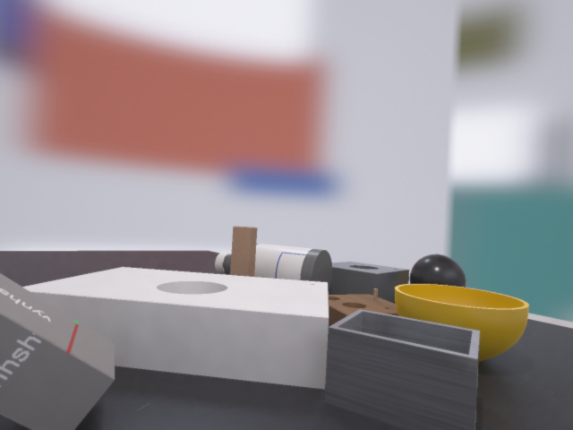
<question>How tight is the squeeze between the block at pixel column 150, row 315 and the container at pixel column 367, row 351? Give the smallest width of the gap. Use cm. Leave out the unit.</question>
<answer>0.6</answer>
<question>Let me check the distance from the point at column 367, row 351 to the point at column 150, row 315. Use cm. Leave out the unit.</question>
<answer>13.1</answer>
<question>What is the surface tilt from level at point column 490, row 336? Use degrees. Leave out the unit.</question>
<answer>71</answer>
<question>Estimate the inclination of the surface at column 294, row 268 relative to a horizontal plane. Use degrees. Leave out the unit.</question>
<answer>73</answer>
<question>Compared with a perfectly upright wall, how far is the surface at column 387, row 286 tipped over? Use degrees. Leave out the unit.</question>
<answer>0</answer>
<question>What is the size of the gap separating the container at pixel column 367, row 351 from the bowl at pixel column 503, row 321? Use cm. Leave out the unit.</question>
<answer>3.4</answer>
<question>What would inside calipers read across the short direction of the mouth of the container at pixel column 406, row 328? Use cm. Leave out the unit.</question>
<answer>4.5</answer>
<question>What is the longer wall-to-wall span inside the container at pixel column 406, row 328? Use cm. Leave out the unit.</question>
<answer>6.3</answer>
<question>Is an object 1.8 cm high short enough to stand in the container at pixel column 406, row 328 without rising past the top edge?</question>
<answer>yes</answer>
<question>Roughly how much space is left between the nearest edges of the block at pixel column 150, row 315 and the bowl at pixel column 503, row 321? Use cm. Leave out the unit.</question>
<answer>5.5</answer>
